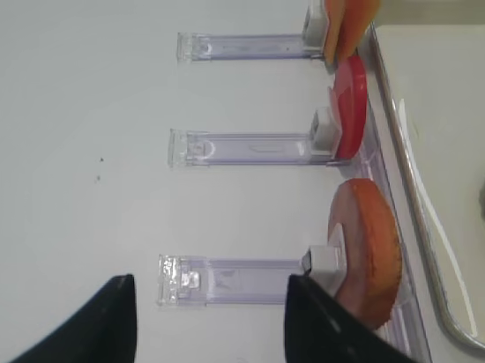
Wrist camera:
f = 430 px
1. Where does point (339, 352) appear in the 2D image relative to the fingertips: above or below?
Below.
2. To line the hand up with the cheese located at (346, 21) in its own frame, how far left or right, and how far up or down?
5.1 in to the right, 2.8 in up.
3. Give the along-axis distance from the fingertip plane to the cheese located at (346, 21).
12.6 in.
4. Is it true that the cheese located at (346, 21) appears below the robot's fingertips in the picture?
No.
